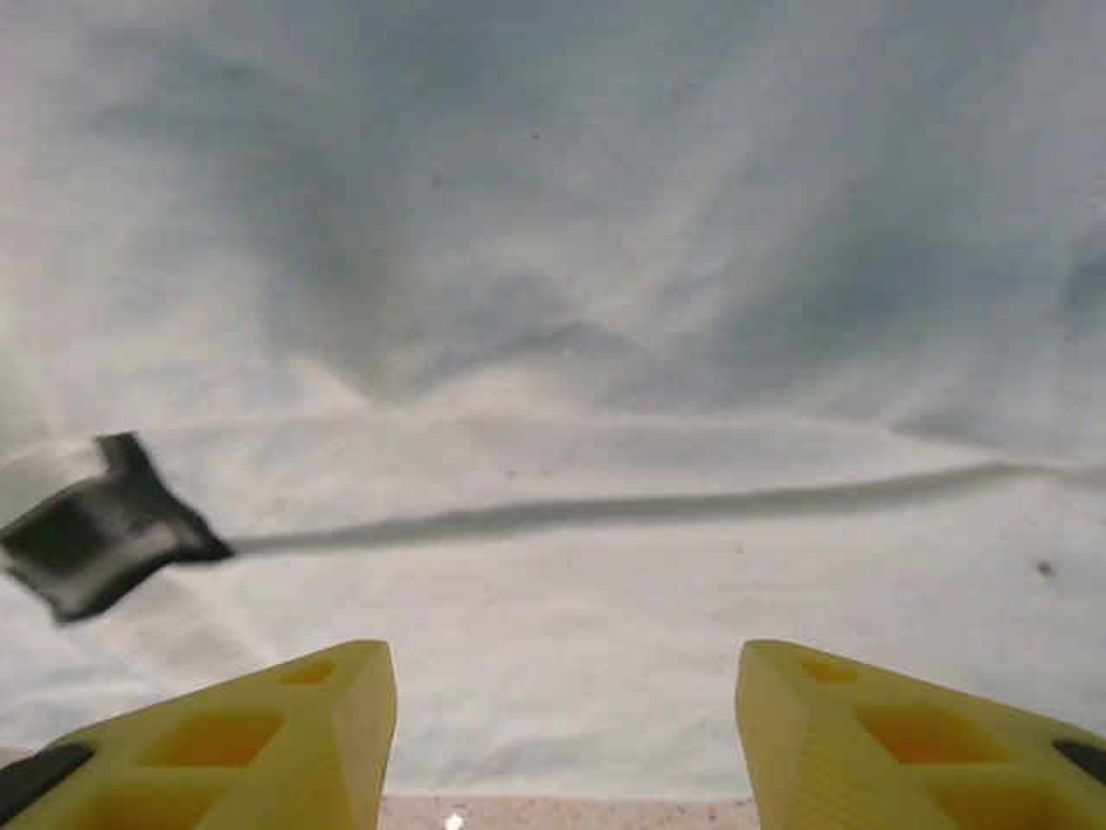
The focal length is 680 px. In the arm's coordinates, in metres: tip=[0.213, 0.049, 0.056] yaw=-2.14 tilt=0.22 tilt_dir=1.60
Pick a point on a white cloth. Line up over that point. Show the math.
White cloth: at (584, 346)
Going straight down, the gripper lands at: (610, 458)
Gap right in the picture ≈ -0.005 m
Gap up in the picture ≈ 0.024 m
Picture right, in the arm's axes = (cos(yaw), sin(yaw)) = (cos(-2.14), sin(-2.14)) = (-0.539, -0.842)
Picture up, in the arm's axes = (-sin(yaw), cos(yaw)) = (0.842, -0.539)
Move = gap right × picture right + gap up × picture up = -0.005 × (-0.539, -0.842) + 0.024 × (0.842, -0.539) = (0.023, -0.009) m
Target = tip + move = (0.213, 0.049) + (0.023, -0.009) = (0.236, 0.040) m
Length of the move = √(0.023² + (-0.009)²) = 0.025 m
Lined up before moving (within 0.02 m)? 0.025 ≥ 0.02, so no
